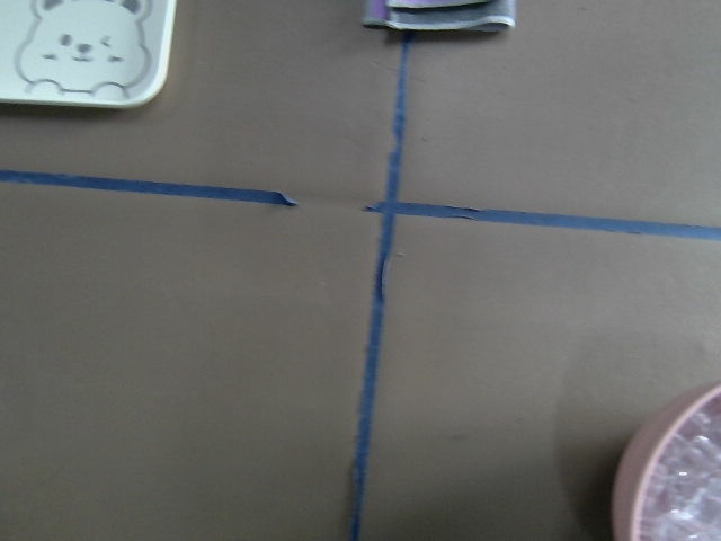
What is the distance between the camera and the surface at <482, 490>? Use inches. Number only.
15.2
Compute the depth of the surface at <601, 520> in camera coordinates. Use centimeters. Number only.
38.2
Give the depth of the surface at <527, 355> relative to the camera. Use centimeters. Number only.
39.7
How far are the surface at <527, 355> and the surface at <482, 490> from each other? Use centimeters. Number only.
10.6
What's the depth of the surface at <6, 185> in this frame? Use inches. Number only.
16.7
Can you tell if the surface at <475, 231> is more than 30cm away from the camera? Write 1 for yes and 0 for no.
1
